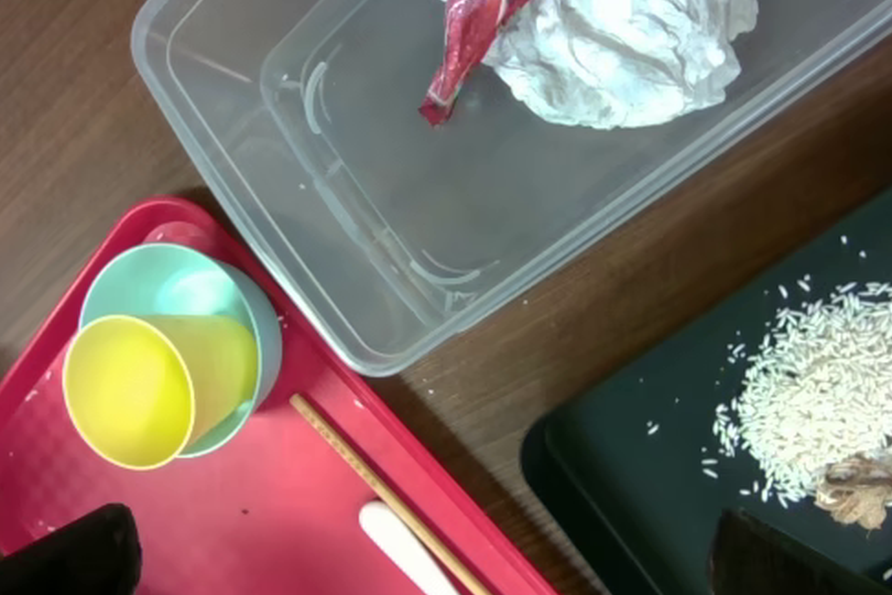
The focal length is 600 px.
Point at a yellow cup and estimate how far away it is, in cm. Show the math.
Position in the image: (158, 370)
Edges: (160, 317), (160, 465)
Size in pixels = 465 − 317 = 148 px
True size ≈ 7.3 cm
Depth = focal length × true size ÷ size in pixels = 600 × 7.3 ÷ 148 = 29.6 cm
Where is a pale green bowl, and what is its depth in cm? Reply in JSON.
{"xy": [162, 279], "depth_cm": 34.9}
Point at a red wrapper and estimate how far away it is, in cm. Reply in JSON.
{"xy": [467, 37], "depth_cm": 28.4}
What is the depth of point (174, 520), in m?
0.40
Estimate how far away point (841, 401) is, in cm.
28.1
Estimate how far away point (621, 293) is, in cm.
30.7
